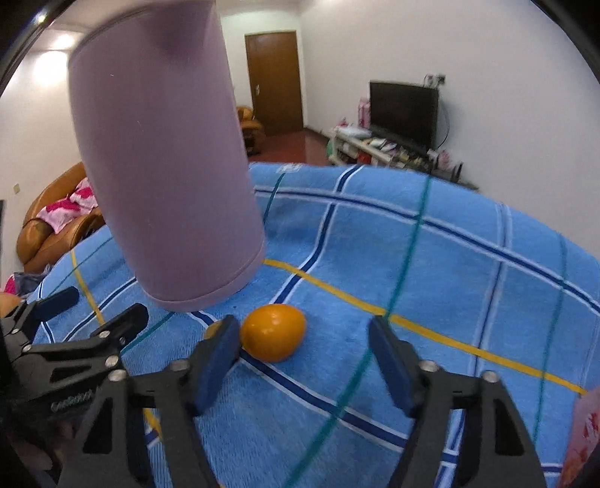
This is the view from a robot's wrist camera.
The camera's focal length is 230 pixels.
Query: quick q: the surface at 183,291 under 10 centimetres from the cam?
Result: No.
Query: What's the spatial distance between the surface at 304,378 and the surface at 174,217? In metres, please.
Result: Around 0.126 metres, point to point.
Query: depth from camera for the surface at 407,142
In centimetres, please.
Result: Approximately 138.0 centimetres.
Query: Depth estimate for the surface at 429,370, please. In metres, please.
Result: That's 0.068 metres.
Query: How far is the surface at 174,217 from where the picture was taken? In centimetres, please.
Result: Somewhere near 12.5 centimetres.
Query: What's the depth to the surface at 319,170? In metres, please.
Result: That's 0.225 metres.
